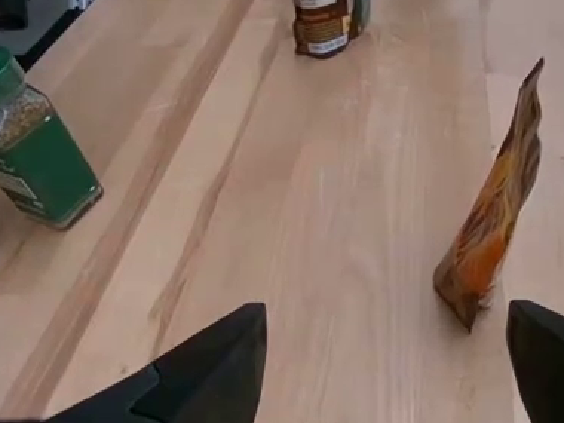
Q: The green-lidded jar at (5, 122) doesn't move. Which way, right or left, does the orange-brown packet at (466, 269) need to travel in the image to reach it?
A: left
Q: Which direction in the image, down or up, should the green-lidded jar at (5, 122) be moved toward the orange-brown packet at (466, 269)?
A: down
